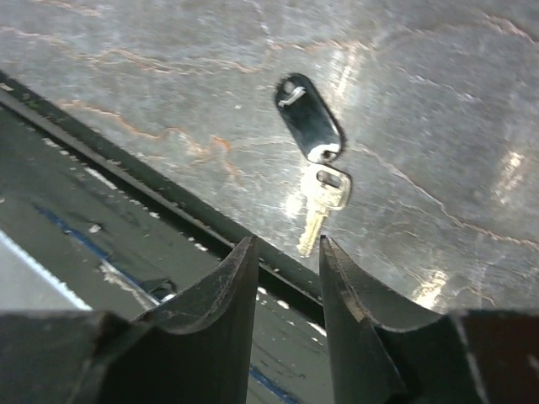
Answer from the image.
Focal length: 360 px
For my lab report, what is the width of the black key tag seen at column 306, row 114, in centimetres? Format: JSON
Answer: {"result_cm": 2}
